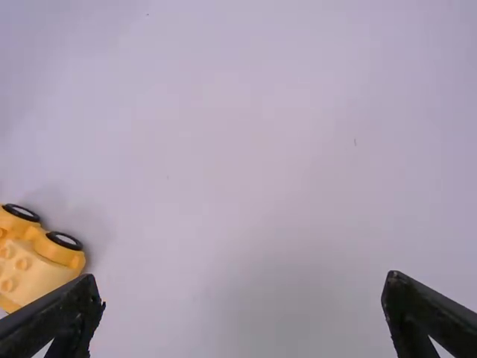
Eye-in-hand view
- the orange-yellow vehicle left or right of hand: Left.
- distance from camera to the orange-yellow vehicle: 0.206 m.
